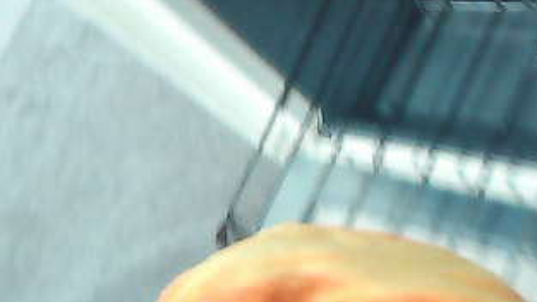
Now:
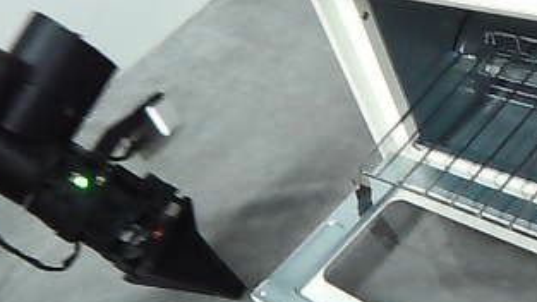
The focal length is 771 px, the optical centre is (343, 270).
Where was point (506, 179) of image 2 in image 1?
[481, 167]
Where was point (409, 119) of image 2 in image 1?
[292, 96]
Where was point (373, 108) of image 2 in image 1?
[230, 99]
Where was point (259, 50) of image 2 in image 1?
hidden
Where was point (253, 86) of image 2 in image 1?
[116, 77]
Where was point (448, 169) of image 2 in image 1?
[379, 167]
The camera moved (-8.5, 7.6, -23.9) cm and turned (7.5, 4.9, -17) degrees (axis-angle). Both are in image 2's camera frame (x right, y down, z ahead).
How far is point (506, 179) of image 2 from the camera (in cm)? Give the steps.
In image 1: (481, 167)
Lens distortion: small
Corrected for the turn = (481, 167) rotated by (-7.5, -4.9, 17) degrees = (423, 302)
Disparity in y = 302 - 179 = 123 px
Pixels from centre = 302 - 270 = 32 px
Depth = (focal length · move down - pixels from centre · move ahead) / disparity = (771 · 7.6 - 32 · (-23.9)) / 123 = (5859.6 - (-764.8)) / 123 = 6624.4 / 123 = 53.9 cm
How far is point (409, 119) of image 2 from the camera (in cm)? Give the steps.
In image 1: (292, 96)
Lens distortion: small
Corrected for the turn = (292, 96) rotated by (-7.5, -4.9, 17) degrees = (266, 181)
Disparity in x = 266 - 409 = -143 px
Pixels from centre = 266 - 343 = -77 px
Depth = (focal length · move right - pixels from centre · move ahead) / disparity = (771 · (-8.5) - (-77) · (-23.9)) / (-143) = (-6553.5 - 1840.3) / (-143) = -8393.8 / (-143) = 58.7 cm
